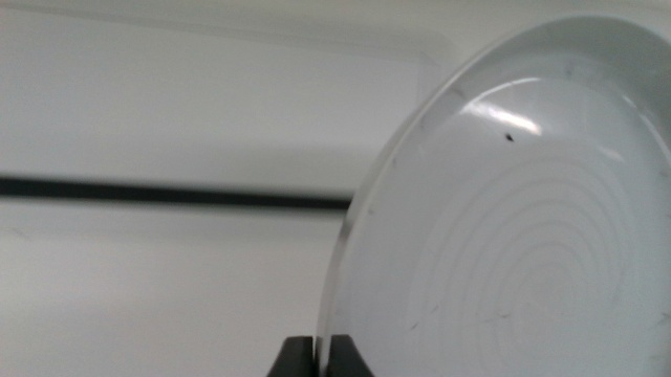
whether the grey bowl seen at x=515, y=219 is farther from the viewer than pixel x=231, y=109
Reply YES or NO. NO
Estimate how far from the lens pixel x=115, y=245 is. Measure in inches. Approx. 9.3in
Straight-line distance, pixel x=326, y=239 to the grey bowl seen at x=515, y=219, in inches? Approx. 5.1in
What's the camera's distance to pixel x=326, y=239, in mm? Approx. 252mm
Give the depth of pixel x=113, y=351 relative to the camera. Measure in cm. Approx. 23.1cm
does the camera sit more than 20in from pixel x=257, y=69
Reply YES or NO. NO
